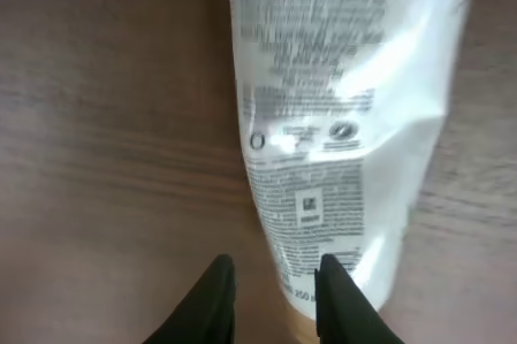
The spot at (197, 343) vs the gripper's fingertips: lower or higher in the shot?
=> Lower
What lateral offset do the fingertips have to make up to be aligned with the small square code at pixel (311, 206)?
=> Right: 1.4 centimetres
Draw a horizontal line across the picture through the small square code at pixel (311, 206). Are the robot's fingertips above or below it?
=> Below
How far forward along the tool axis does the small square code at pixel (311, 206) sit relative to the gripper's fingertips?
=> 3.5 centimetres
